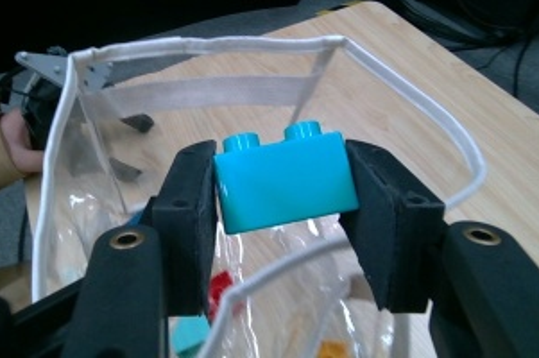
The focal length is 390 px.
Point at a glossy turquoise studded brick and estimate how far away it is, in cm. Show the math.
Pixel: (283, 179)
Opposite edges: (219, 187), (347, 161)
Size in the image = √((347 − 219)² + (187 − 161)²) = 131 px
True size ≈ 3.1 cm
Depth = focal length × true size / size in the image = 390 × 3.1 / 131 = 9.2 cm
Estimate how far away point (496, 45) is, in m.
1.567
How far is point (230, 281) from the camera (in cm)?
35.3
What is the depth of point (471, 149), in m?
0.234
